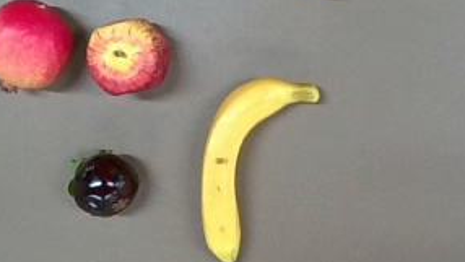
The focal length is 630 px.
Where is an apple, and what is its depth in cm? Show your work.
Position in the image: (129, 54)
Endpoints: (87, 66), (168, 46)
Size in pixels = sqrt((168 - 87)**2 + (66 - 46)**2) = 83 px
True size ~ 7.1 cm
Depth = focal length * true size / size in pixels = 630 * 7.1 / 83 = 53.9 cm
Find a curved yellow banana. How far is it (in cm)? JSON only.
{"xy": [256, 100], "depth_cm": 57.8}
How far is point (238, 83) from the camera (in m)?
0.607
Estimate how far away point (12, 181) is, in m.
0.629
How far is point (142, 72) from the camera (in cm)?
54.6
